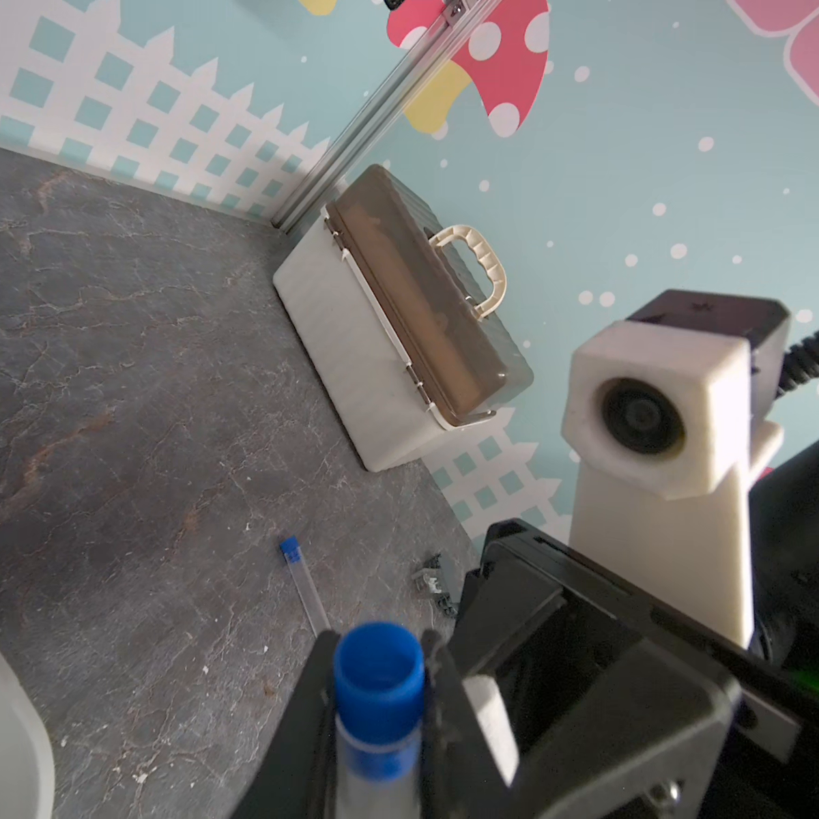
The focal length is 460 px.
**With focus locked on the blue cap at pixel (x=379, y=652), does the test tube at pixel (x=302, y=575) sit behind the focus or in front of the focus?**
Behind the focus

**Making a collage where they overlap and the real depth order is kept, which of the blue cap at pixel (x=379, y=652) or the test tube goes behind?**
The test tube

